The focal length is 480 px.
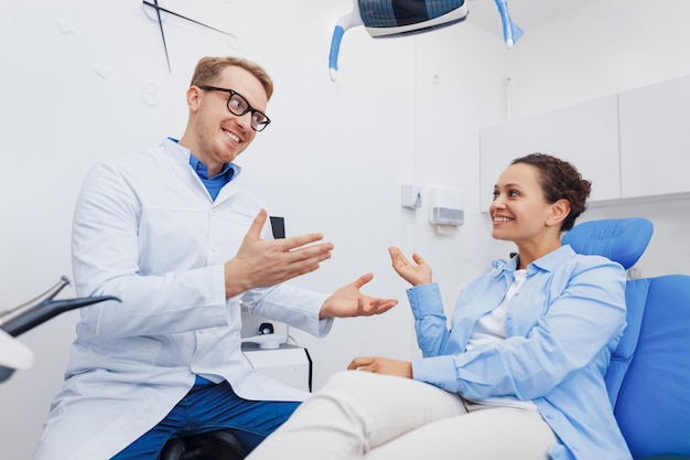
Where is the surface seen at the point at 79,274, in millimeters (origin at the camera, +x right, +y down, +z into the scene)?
(-582, 97, 1062)

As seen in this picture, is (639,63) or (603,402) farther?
(639,63)

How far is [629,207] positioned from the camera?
283 cm

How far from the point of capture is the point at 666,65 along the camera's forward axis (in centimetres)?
271

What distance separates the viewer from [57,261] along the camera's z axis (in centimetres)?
173

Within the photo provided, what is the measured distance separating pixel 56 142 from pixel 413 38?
2.04m

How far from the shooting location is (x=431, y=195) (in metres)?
2.88

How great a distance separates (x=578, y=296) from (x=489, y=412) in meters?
0.36

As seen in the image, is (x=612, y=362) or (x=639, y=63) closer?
(x=612, y=362)

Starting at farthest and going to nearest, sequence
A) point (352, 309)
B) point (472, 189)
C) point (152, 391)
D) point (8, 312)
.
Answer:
point (472, 189) > point (352, 309) > point (152, 391) > point (8, 312)

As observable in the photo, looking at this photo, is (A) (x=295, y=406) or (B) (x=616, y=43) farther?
(B) (x=616, y=43)

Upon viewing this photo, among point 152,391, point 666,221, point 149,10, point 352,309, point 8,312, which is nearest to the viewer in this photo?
point 8,312

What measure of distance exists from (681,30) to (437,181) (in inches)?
60.9

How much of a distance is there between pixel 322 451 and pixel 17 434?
1399mm

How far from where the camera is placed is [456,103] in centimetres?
313

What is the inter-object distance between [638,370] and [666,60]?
89.6 inches

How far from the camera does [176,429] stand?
1.13 metres

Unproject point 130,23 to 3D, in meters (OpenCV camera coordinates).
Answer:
(-0.85, -0.82, 1.92)

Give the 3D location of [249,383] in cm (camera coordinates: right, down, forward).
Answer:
(-25, 41, 128)

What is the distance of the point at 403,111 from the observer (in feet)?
9.36

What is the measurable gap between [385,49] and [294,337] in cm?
169

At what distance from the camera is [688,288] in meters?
1.20

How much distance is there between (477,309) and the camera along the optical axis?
1.40 m
